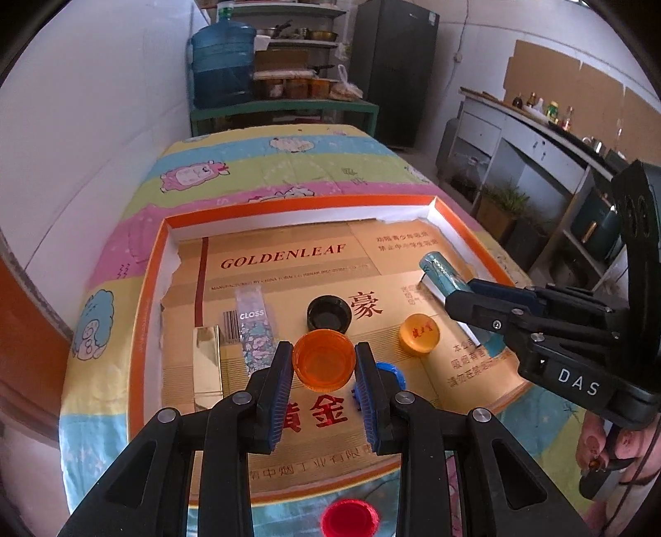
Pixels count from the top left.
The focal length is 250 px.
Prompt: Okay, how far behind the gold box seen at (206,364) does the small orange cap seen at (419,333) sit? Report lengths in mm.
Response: Approx. 34 millimeters.

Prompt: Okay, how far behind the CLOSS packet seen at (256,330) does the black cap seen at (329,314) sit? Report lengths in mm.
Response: Approx. 26 millimeters.

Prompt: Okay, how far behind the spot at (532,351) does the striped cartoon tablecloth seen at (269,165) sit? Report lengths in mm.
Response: Approx. 291 millimeters.

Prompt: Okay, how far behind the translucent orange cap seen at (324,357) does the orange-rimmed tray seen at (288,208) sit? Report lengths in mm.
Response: Approx. 118 millimeters.

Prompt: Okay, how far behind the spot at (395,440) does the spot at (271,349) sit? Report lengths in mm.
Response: Approx. 78 millimeters.

